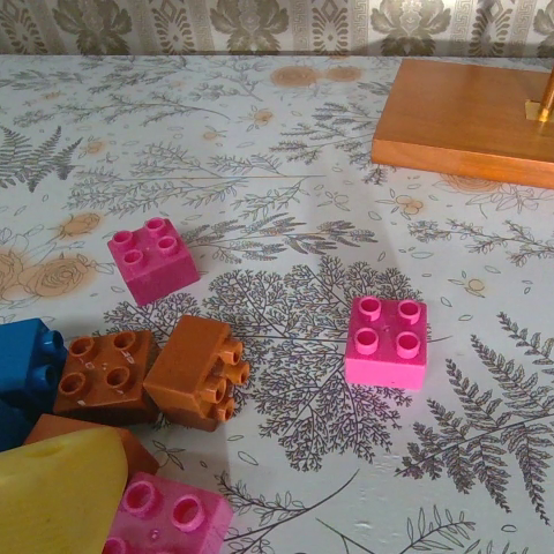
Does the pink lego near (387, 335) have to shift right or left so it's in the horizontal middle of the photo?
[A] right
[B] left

B

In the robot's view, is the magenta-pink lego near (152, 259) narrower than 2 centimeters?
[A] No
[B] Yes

A

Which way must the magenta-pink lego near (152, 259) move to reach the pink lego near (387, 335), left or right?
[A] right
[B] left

A

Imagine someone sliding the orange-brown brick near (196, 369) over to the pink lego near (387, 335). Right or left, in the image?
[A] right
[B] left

A

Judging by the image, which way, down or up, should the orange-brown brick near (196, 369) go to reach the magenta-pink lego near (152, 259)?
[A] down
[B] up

B

